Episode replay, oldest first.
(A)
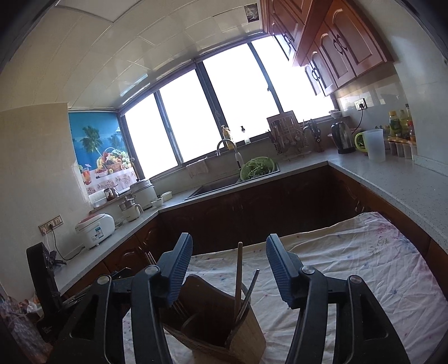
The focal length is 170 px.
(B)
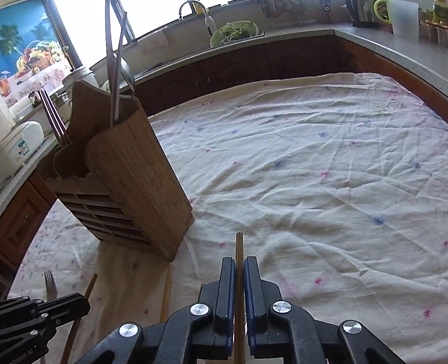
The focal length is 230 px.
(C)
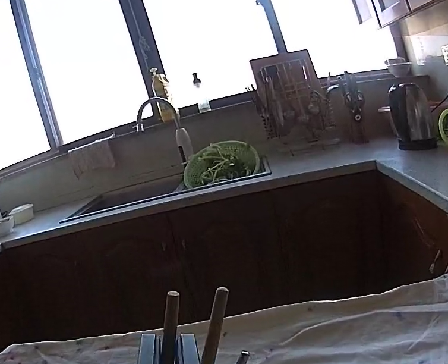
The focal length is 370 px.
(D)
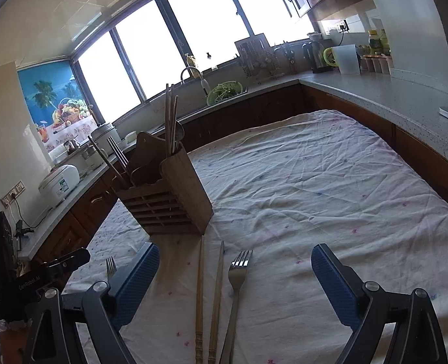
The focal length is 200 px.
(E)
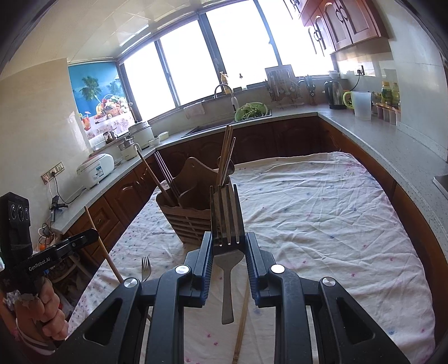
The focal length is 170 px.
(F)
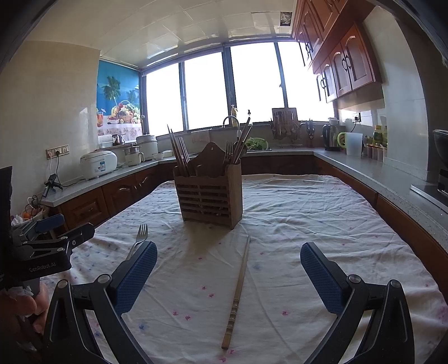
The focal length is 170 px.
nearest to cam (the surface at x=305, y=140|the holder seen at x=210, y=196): The holder seen at x=210, y=196.
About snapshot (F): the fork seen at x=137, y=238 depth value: 0.4 meters.
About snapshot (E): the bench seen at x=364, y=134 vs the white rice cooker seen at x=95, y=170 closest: The bench.
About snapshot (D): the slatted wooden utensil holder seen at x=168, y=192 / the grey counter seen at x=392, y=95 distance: 0.6 meters.
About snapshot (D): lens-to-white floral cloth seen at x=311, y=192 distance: 0.3 meters.
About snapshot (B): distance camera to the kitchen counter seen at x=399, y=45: 0.4 meters.
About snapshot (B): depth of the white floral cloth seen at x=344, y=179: 0.2 meters.
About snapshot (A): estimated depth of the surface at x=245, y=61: 1.5 meters.
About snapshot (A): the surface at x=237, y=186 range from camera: 1.2 meters.
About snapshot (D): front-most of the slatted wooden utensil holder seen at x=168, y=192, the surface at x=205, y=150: The slatted wooden utensil holder seen at x=168, y=192.
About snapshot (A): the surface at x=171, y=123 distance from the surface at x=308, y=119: 1.6 meters.
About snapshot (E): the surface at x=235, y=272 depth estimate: 0.3 meters.
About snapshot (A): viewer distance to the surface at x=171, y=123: 2.0 meters.
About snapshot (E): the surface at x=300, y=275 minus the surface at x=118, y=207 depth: -0.8 meters.
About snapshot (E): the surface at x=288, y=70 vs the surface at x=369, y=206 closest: The surface at x=369, y=206.
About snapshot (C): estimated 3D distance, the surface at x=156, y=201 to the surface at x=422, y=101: 1.0 meters.
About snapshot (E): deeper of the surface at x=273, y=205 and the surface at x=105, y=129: The surface at x=105, y=129.
